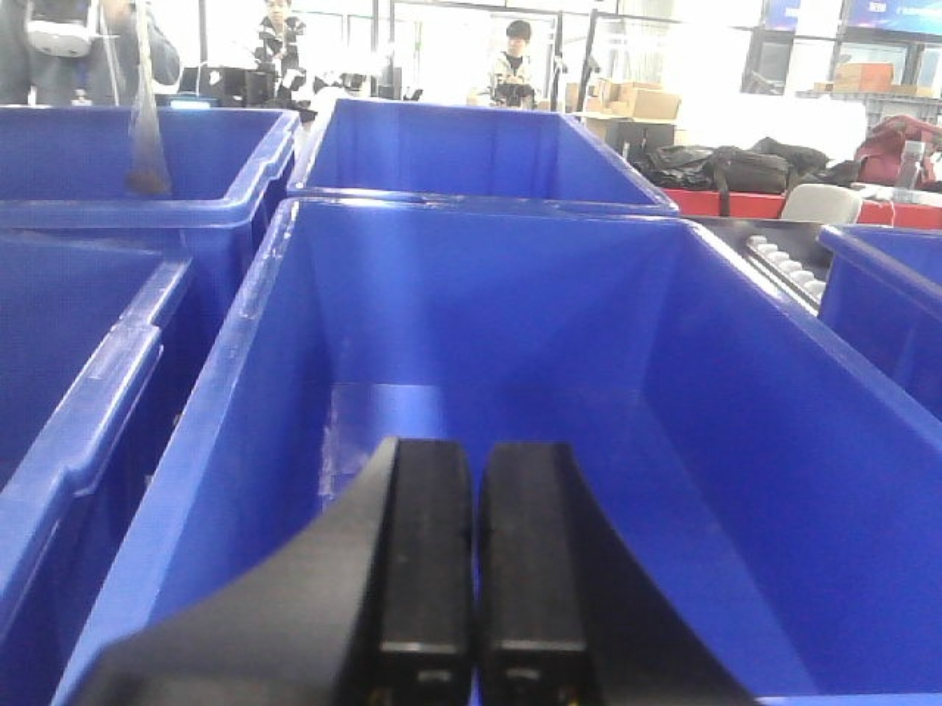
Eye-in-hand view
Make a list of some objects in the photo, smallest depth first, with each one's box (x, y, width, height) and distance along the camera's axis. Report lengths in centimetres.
1. blue storage bin: [0, 229, 191, 477], 33.8 cm
2. blue storage bin: [56, 200, 886, 505], 45.1 cm
3. blue storage bin: [820, 227, 122, 191], 56.7 cm
4. blue storage bin: [0, 107, 299, 247], 79.7 cm
5. blue storage bin: [288, 99, 391, 116], 102.5 cm

